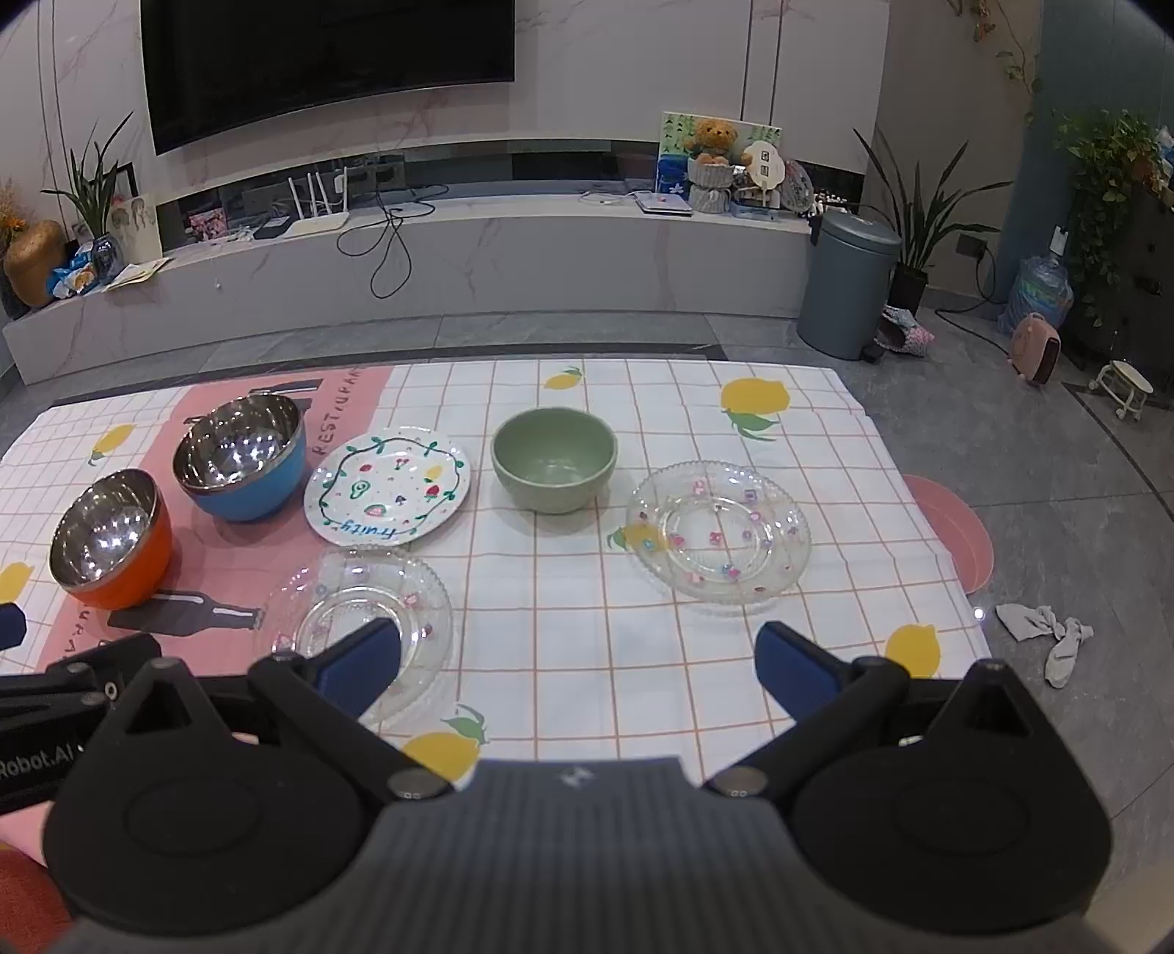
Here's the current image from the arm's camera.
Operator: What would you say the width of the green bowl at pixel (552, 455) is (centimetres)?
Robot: Just about 10 cm.
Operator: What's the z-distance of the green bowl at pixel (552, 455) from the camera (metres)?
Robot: The depth is 0.47 m.
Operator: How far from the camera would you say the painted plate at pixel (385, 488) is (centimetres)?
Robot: About 46 cm from the camera.
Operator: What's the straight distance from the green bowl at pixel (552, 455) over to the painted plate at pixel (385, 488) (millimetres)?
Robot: I get 148 mm.
